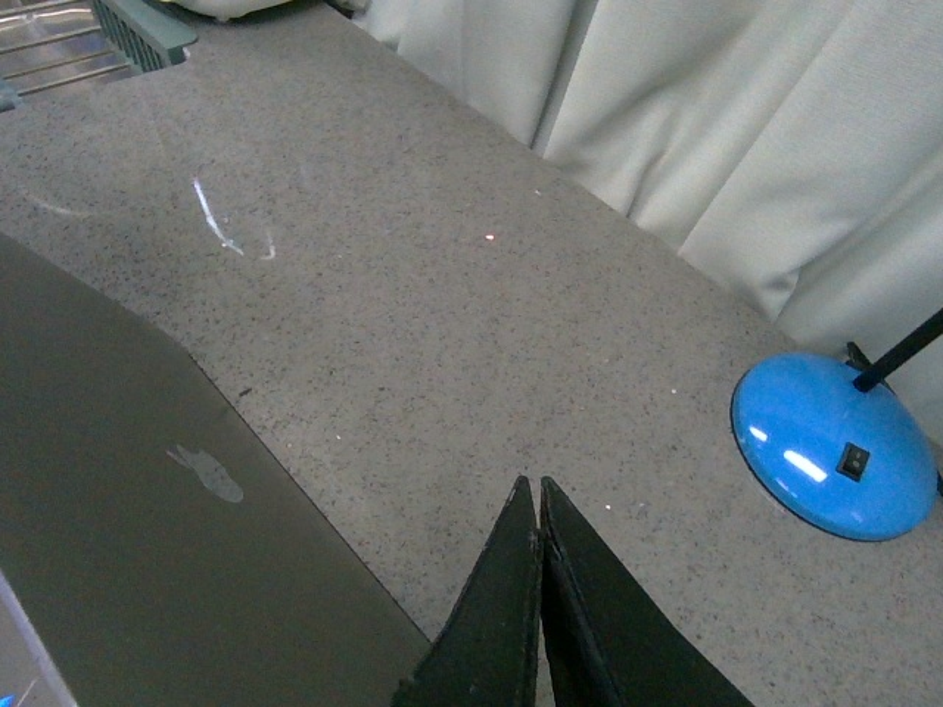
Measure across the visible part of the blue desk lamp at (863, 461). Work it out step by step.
Physical size ~ 12.4 cm
Endpoints: (835, 359), (885, 538)
Size in the image = sqrt((885 - 835)**2 + (538 - 359)**2) = 186 px
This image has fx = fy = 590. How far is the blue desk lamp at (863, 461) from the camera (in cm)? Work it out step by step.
Depth = focal length * physical size / size in the image = 590 * 12.4 / 186 = 39.3 cm
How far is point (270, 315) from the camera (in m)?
0.390
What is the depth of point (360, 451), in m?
0.342
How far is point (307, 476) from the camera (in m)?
0.328
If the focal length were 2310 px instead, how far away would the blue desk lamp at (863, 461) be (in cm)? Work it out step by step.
Depth = focal length * physical size / size in the image = 2310 * 12.4 / 186 = 154.0 cm
